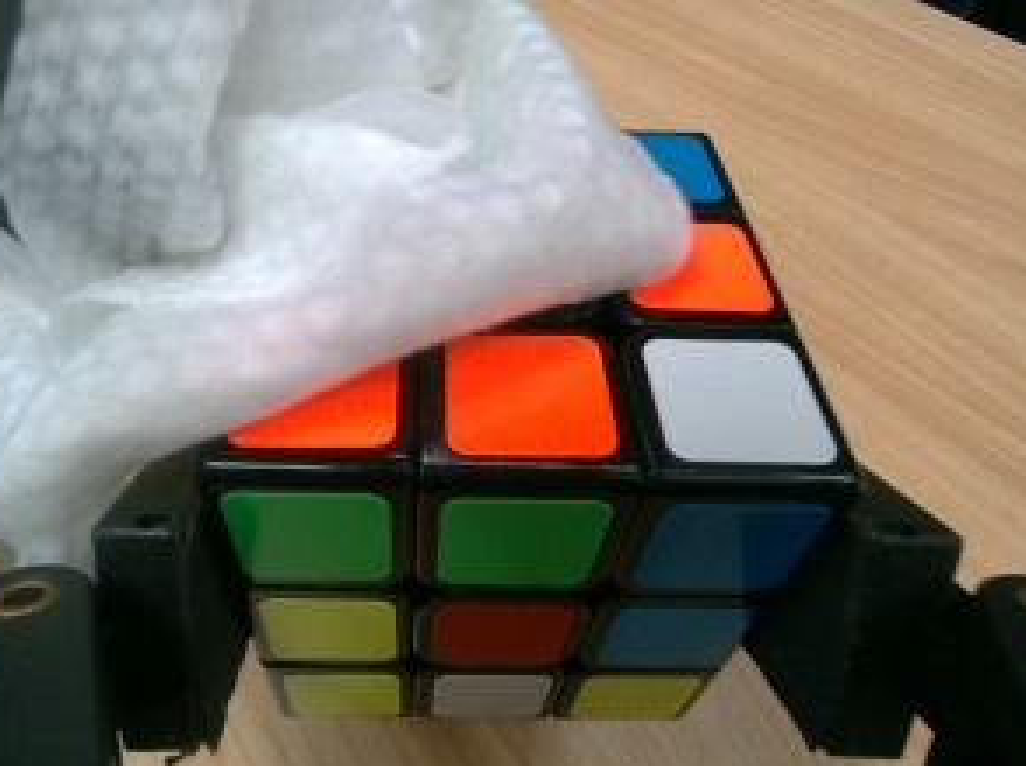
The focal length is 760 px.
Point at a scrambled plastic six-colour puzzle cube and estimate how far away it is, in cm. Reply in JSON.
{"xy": [520, 515], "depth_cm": 7.0}
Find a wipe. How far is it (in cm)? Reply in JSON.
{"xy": [320, 183], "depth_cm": 7.5}
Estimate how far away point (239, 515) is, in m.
0.071
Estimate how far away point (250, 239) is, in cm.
7.5
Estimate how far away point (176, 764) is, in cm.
14.5
